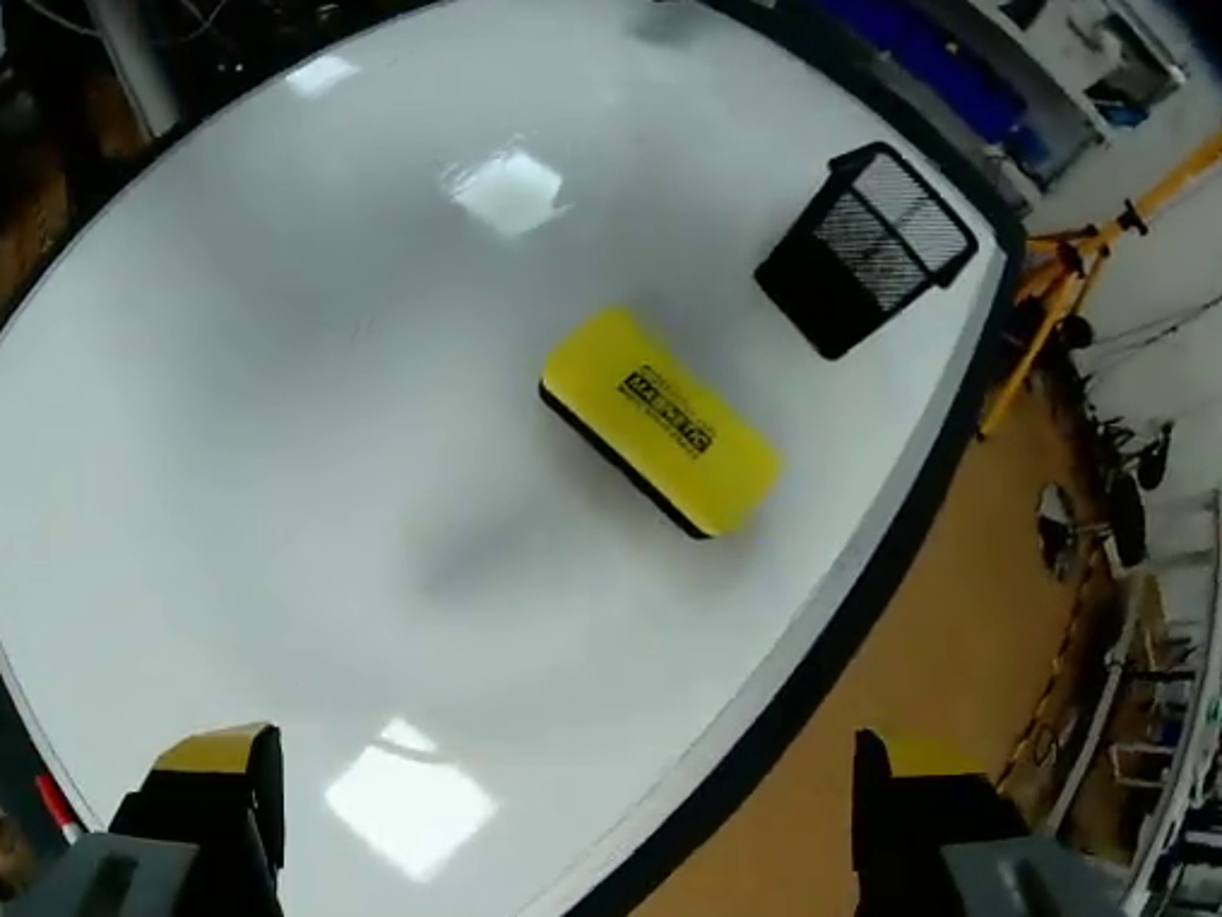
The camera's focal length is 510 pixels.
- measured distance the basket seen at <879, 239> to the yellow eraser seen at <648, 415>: 0.14 m
